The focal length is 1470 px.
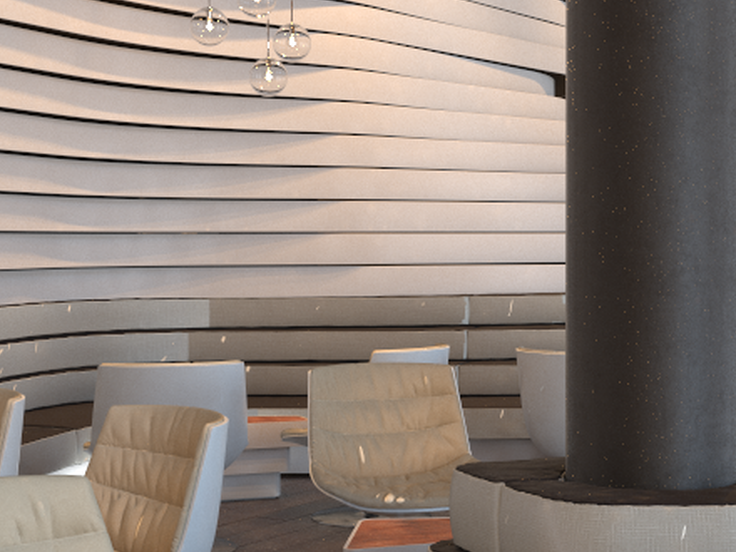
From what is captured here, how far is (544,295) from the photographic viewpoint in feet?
27.2

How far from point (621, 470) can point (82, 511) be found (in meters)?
1.08

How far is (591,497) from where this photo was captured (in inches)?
112

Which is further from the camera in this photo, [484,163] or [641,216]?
[484,163]

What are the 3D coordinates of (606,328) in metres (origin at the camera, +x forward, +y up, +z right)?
(3.00, -0.11, 0.49)

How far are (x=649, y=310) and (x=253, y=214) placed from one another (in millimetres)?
5206

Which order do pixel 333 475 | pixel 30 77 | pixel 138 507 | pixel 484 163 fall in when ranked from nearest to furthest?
pixel 138 507 < pixel 333 475 < pixel 30 77 < pixel 484 163

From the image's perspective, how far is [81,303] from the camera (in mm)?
7677

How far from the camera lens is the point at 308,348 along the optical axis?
316 inches

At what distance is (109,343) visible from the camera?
7.80 m

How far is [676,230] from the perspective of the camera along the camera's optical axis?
2946 mm

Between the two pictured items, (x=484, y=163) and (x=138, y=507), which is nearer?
(x=138, y=507)

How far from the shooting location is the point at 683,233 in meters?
2.95

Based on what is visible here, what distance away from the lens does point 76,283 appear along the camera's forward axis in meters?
7.69

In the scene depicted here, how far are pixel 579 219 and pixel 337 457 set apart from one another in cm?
239

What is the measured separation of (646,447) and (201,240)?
527 cm

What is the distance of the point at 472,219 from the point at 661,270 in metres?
5.51

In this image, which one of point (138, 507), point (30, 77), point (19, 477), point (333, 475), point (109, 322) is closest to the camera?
point (19, 477)

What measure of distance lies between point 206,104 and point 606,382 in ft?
16.4

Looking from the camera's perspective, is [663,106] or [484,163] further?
[484,163]

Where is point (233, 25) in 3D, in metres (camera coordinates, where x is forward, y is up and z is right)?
(7.62, 1.28, -0.69)

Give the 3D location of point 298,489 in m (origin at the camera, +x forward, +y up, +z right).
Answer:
(7.24, -1.05, -0.34)

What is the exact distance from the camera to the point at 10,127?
668 cm
